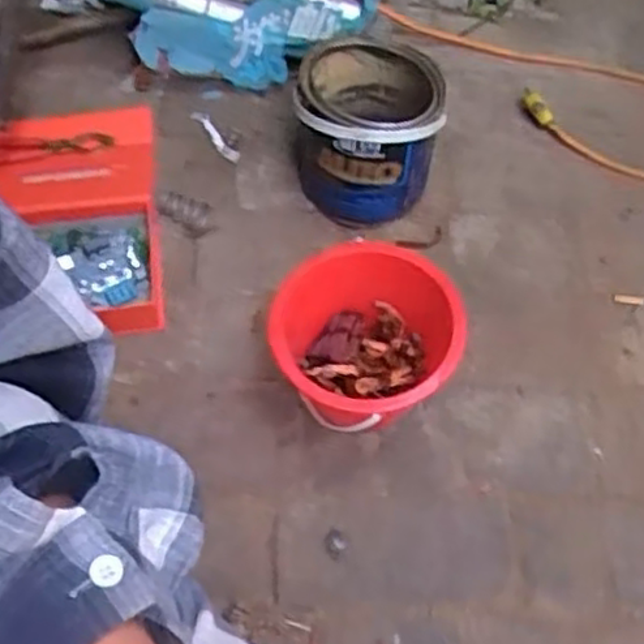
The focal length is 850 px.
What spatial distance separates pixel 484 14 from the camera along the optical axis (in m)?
1.224

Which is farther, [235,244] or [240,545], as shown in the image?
[235,244]

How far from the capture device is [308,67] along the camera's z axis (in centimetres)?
96.8

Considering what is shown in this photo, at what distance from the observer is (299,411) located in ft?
2.959

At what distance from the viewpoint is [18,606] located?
0.294m

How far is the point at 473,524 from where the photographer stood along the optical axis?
0.827 metres

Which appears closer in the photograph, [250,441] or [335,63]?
[250,441]

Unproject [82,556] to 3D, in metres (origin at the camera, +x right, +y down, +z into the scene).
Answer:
(-0.085, 0.083, 0.300)

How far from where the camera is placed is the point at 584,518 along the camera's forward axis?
82.8 cm

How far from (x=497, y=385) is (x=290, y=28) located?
0.538 metres

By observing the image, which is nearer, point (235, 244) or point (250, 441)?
point (250, 441)

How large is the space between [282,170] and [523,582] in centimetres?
57.6

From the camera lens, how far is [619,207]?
102.1 cm

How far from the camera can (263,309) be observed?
98.8 cm

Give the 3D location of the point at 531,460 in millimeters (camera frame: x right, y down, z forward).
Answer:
(213, 142, 861)

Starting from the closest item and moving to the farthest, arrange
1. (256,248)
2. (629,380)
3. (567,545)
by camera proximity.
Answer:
(567,545), (629,380), (256,248)

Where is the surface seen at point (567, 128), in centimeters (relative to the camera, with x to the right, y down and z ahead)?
(32.0, -25.1, 112.0)

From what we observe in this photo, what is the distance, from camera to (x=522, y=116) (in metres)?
1.095

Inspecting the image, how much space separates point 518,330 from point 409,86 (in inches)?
11.90

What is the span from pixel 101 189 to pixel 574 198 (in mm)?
570

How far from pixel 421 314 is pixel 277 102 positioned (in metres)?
0.409

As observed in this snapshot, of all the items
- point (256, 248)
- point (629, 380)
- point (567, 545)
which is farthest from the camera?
point (256, 248)

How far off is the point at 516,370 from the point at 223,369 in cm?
31.6
